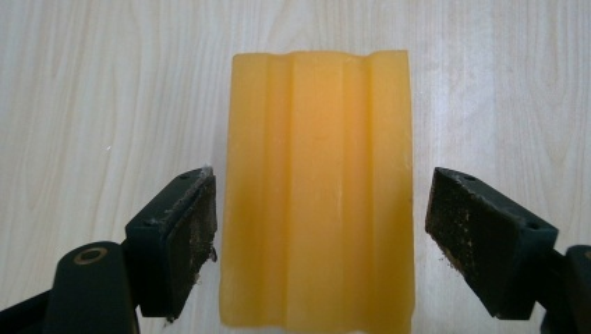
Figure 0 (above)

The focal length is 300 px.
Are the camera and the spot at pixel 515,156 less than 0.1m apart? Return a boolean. false
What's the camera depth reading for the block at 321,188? about 0.112m
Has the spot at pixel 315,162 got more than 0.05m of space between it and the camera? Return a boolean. true
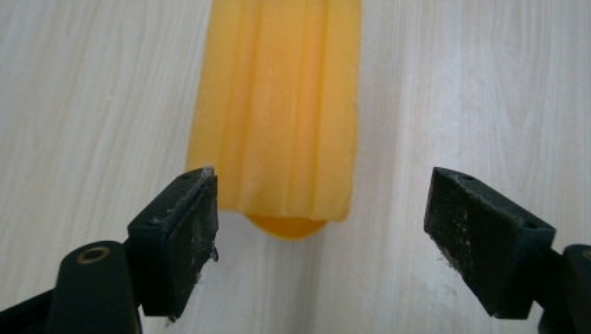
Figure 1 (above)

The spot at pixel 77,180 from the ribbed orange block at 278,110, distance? about 0.191m
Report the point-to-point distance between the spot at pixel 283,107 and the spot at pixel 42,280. about 0.224m
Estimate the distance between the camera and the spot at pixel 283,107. about 0.128m
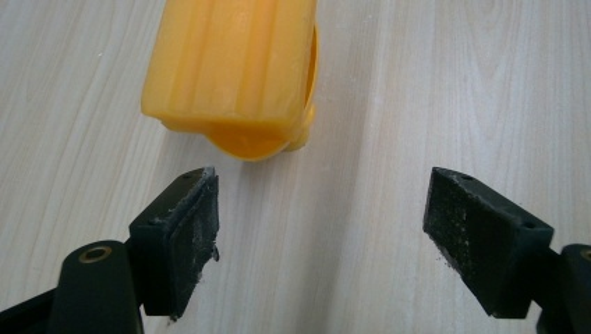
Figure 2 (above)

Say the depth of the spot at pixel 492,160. about 0.191m
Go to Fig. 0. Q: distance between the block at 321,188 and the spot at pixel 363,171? about 0.017m
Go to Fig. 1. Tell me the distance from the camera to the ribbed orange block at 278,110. about 0.128m
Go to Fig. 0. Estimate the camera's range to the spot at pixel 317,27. about 0.215m
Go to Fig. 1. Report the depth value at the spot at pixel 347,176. about 0.122m
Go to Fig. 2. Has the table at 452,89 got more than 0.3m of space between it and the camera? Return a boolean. false
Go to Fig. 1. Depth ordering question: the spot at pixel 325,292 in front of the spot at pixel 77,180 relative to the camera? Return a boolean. true
